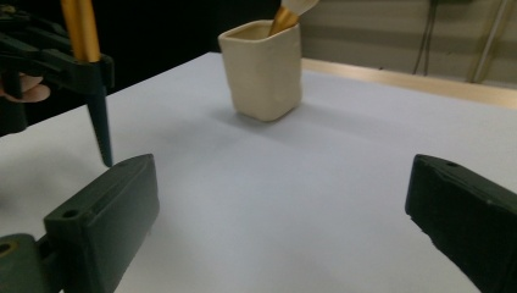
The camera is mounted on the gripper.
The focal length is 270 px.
**Teleop here, how wide is the cup so I can set the jaws? Use cm. Format: JSON**
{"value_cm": 9.7}

**Range to the cup? Use cm. Format: JSON**
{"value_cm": 29.5}

**Could you tell me how far apart the brush at (284, 18) and the cup at (261, 57) really are? Use cm. Format: JSON**
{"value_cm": 5.9}

**The cup length? Use cm. Format: JSON**
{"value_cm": 13.7}

